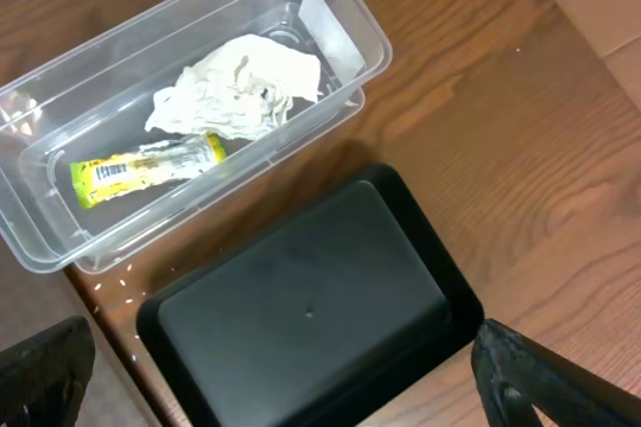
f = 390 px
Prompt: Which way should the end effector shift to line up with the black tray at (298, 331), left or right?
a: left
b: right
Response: b

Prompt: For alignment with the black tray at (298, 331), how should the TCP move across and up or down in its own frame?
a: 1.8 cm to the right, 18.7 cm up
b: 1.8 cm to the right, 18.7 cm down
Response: b

